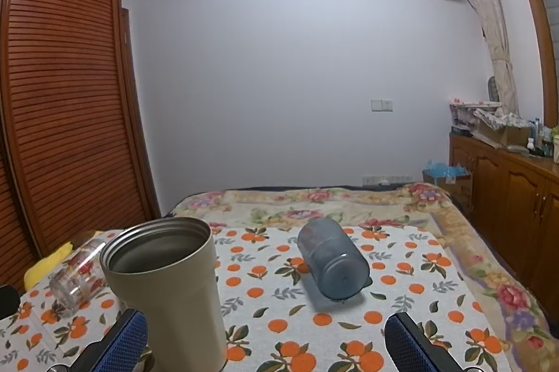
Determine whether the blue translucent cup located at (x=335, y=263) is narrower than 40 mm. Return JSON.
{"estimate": false}
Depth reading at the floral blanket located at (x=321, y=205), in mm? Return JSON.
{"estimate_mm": 1328}
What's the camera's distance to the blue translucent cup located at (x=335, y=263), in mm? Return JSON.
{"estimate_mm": 301}
